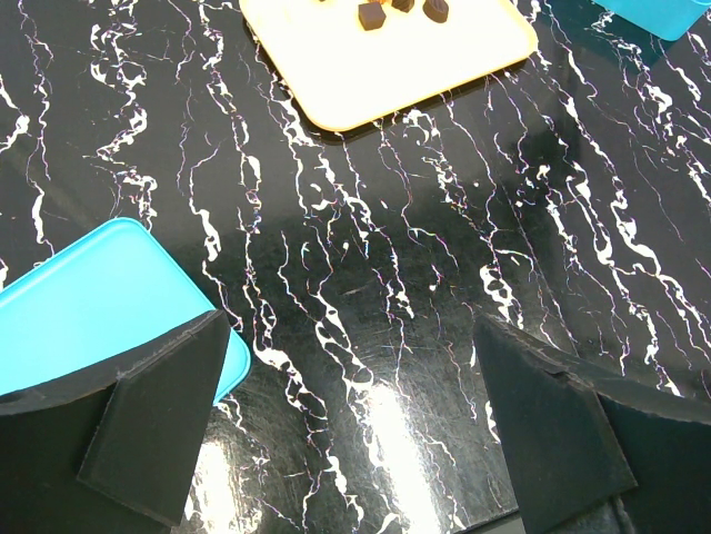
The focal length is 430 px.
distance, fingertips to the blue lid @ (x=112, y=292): 299 millimetres
